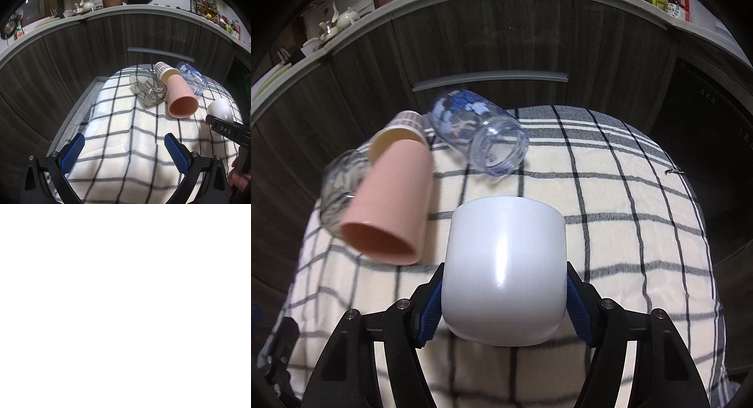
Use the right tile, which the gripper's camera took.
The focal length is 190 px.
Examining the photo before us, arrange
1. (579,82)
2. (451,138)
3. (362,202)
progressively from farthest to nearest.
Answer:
1. (579,82)
2. (451,138)
3. (362,202)

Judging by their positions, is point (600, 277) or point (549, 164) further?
point (549, 164)

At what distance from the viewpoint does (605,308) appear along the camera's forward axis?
0.220ft

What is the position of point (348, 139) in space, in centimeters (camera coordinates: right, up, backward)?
(-76.1, 36.9, -65.3)

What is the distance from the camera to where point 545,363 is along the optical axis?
111mm

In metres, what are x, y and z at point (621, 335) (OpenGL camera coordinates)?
(0.043, -0.043, -0.051)

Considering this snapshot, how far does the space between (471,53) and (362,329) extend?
0.732 m

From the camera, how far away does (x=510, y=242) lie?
0.083 meters

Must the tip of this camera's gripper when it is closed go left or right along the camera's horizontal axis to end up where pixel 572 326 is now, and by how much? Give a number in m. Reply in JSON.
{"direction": "right", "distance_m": 0.050}

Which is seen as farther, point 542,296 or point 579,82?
point 579,82

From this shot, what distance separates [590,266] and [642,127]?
0.833 meters

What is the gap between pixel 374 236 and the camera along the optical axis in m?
0.145

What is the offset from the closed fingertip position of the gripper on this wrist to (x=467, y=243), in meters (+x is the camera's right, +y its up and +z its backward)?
(-0.018, 0.024, 0.042)

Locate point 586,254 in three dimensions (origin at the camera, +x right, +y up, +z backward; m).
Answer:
(0.070, -0.033, -0.153)

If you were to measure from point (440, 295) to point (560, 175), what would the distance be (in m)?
0.167

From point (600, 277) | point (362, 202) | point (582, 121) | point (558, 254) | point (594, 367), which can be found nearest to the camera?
point (594, 367)

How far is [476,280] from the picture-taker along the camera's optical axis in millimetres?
78

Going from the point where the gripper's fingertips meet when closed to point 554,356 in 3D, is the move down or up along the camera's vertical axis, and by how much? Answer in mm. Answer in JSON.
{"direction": "down", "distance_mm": 69}

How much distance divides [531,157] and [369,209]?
17.5cm

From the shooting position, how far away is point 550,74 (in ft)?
1.743

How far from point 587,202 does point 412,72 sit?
0.762 metres

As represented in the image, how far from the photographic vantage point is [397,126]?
0.528 feet

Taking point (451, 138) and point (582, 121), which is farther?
point (582, 121)

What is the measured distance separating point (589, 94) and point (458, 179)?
662 millimetres

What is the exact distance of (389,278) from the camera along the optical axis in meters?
0.150

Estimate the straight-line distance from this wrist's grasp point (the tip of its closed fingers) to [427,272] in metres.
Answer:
0.074

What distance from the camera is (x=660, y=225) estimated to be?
0.520 ft
